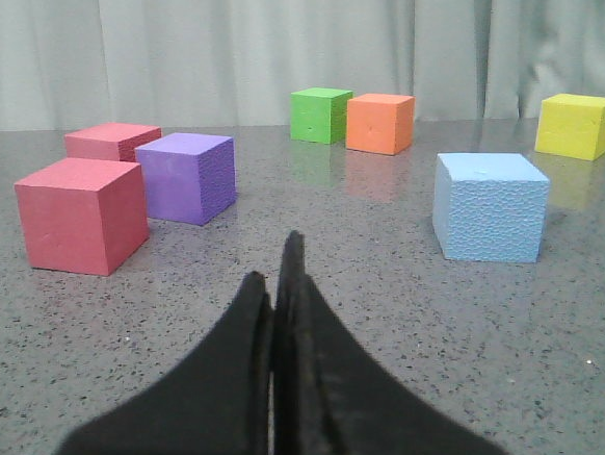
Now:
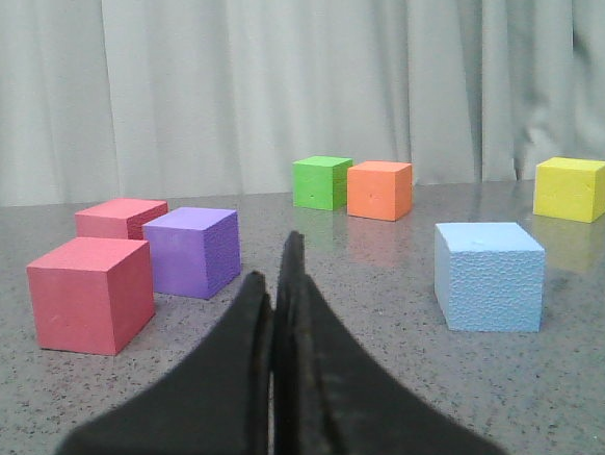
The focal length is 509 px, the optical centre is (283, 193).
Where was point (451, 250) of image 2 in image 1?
[453, 179]
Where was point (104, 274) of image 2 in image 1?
[95, 194]
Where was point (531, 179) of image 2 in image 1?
[534, 117]
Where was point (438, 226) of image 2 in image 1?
[440, 156]
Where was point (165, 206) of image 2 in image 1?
[158, 132]
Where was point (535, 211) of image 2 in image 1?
[537, 149]
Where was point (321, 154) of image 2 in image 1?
[321, 86]
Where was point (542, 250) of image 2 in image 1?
[546, 180]
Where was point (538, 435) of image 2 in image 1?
[532, 358]
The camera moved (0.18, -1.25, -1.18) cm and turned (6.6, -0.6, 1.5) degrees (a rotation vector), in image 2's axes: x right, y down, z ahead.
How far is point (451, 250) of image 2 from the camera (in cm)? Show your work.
In image 1: (453, 179)
Lens distortion: small
Without the rotation = (453, 179) rotated by (-6.6, 0.6, -1.5) degrees = (460, 233)
Parallax in y = 233 − 250 = -17 px
Pixels from centre = 233 − 193 = 40 px
Depth = (focal length × move down − pixels from centre × move ahead) / parallax = (509 × (-1.25) − 40 × (-1.18)) / (-17) = (-636.25 − (-47.2)) / (-17) = -589.05 / (-17) = 34.6 cm
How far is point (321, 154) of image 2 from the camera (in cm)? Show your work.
In image 1: (321, 86)
Lens distortion: small
Without the rotation = (321, 86) rotated by (-6.6, 0.6, -1.5) degrees = (324, 145)
Parallax in y = 145 − 154 = -9 px, too small to triangulate
Depth ≈ 77.7 cm
